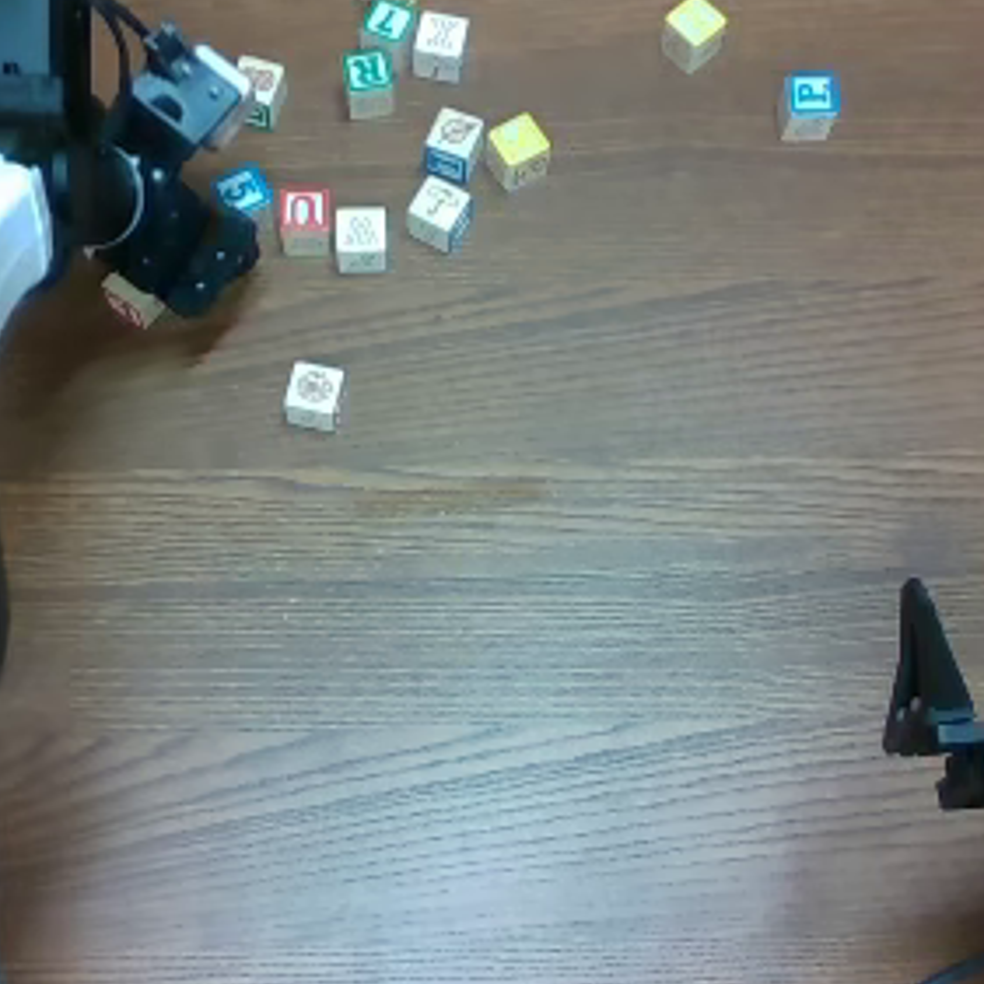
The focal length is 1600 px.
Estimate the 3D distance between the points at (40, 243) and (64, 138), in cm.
6.1
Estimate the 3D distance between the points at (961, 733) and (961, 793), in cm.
3.5
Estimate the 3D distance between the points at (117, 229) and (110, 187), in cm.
3.2
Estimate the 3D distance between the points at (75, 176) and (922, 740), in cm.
46.3
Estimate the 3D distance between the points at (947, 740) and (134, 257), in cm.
50.5
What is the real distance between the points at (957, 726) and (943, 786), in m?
0.05
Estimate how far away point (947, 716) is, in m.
0.69
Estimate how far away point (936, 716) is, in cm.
68.7
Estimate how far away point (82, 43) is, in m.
0.81
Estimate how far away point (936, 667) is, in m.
0.70
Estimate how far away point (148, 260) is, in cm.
90.4
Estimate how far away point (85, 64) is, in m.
0.82
